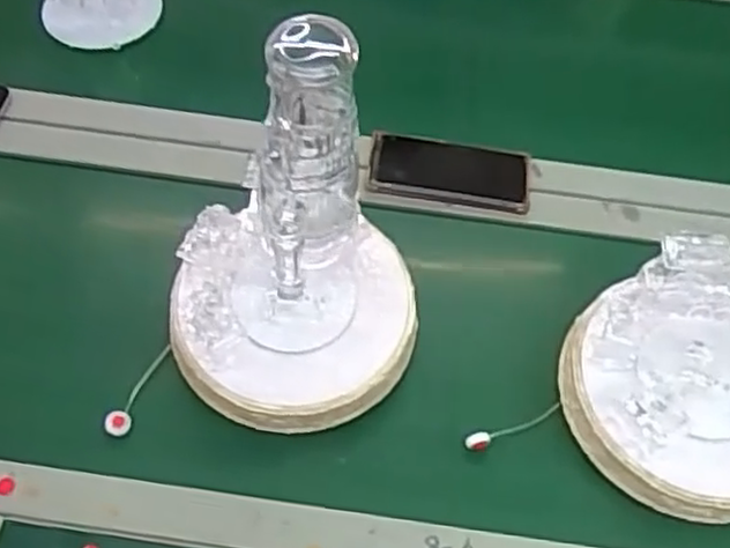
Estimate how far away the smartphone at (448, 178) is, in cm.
81.1
